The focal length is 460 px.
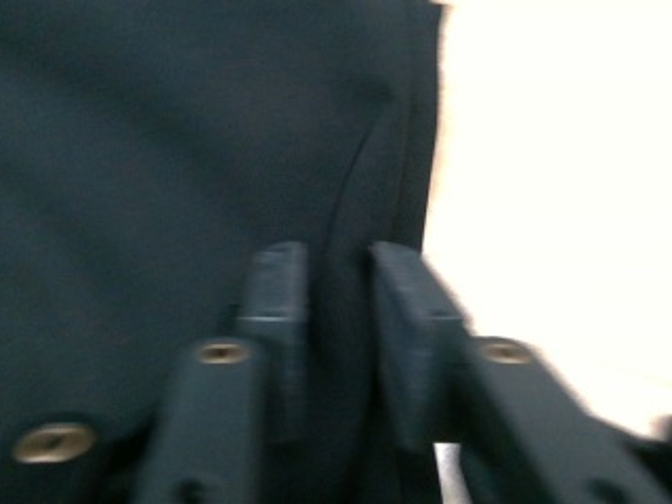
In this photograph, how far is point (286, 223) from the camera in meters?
0.130

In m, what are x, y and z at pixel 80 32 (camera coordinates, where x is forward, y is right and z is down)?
(0.155, -0.091, -0.079)

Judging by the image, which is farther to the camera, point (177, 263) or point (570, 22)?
point (570, 22)

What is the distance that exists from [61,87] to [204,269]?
0.093m

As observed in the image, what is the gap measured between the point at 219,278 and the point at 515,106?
0.117 m

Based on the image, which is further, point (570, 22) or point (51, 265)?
point (570, 22)

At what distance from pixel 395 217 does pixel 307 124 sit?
0.044 metres

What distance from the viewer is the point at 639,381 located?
4.96 inches

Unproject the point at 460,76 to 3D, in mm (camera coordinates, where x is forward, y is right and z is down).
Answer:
(168, 44, -63)

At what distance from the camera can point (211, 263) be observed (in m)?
0.124

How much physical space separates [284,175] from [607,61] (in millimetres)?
128

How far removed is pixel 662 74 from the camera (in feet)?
0.562

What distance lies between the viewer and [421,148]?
14.6 cm

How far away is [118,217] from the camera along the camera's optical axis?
0.130m

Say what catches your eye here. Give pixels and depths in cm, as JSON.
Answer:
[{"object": "trousers", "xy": [61, 158], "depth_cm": 14.0}]

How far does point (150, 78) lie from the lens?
0.499ft

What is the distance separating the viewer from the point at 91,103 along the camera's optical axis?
0.151 meters
